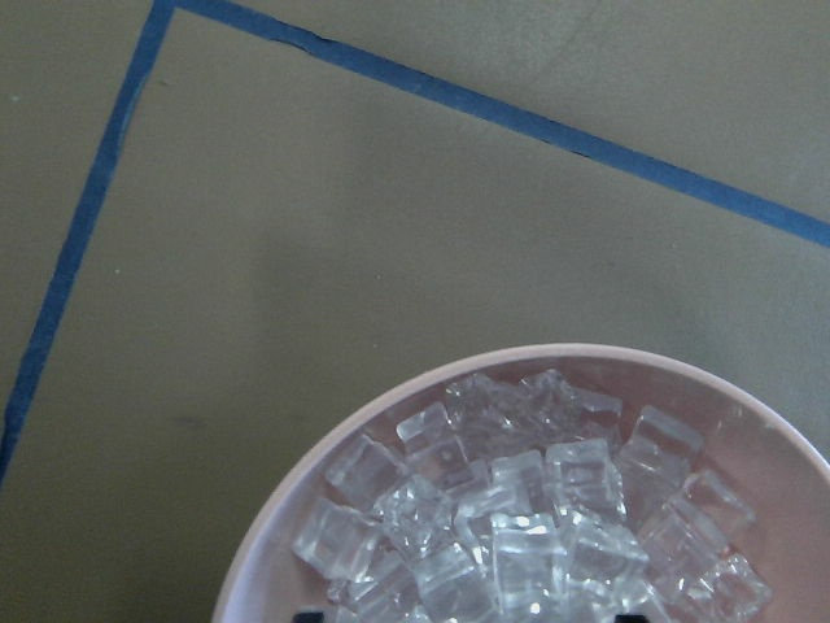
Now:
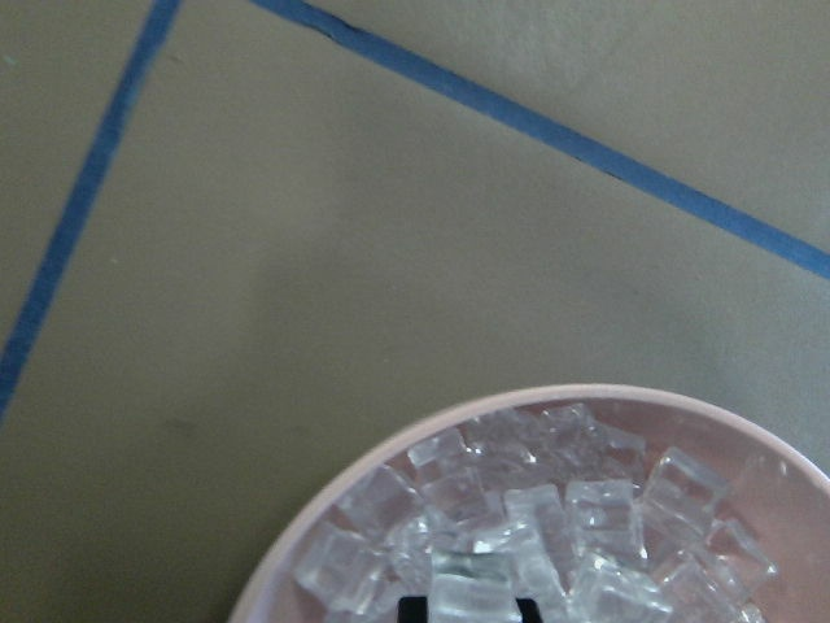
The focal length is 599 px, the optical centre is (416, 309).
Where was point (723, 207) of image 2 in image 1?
[690, 176]
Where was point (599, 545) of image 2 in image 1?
[581, 503]
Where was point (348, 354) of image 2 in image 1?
[340, 343]
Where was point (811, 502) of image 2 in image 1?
[772, 444]
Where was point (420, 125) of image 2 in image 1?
[392, 123]
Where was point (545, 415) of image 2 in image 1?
[523, 384]
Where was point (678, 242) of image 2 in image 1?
[649, 213]
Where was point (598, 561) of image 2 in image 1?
[576, 517]
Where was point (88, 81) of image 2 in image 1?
[85, 109]
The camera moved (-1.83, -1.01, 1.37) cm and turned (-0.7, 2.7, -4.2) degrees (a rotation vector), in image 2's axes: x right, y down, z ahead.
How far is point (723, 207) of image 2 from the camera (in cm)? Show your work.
In image 1: (690, 176)
Lens distortion: small
Without the rotation = (690, 176) rotated by (0.7, -2.7, 4.2) degrees = (666, 190)
Parallax in x = 666 − 723 = -57 px
Pixels from centre = 666 − 416 = 250 px
Depth = (focal length × move right − pixels from centre × move ahead) ÷ parallax = (599 × (-1.83) − 250 × 1.37) ÷ (-57) = (-1096.17 − 342.5) ÷ (-57) = -1438.67 ÷ (-57) = 25.2 cm
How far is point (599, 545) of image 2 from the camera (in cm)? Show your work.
In image 1: (581, 503)
Lens distortion: small
Without the rotation = (581, 503) rotated by (0.7, -2.7, 4.2) degrees = (536, 503)
Parallax in x = 536 − 599 = -63 px
Pixels from centre = 536 − 416 = 120 px
Depth = (focal length × move right − pixels from centre × move ahead) ÷ parallax = (599 × (-1.83) − 120 × 1.37) ÷ (-63) = (-1096.17 − 164.4) ÷ (-63) = -1260.57 ÷ (-63) = 20.0 cm
